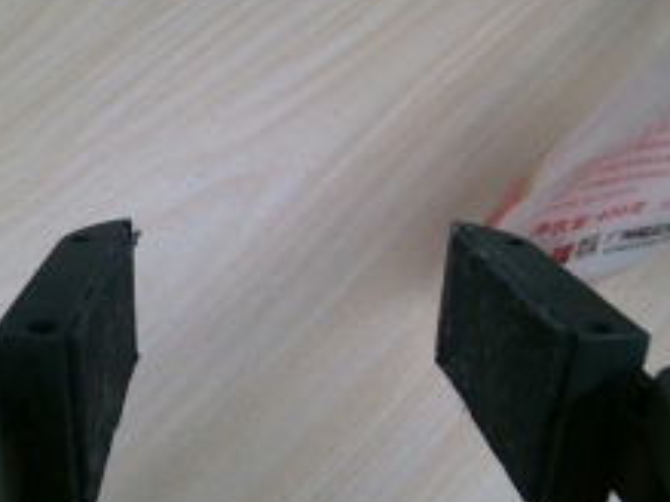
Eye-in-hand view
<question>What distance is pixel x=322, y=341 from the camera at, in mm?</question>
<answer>212 mm</answer>
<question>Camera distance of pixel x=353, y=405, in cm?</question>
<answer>20.4 cm</answer>
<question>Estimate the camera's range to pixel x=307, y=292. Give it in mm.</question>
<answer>219 mm</answer>
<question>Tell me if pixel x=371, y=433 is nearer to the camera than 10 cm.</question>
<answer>no</answer>
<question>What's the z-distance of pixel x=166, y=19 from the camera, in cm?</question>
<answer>26.1 cm</answer>
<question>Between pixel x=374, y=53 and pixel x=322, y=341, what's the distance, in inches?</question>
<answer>4.9 in</answer>
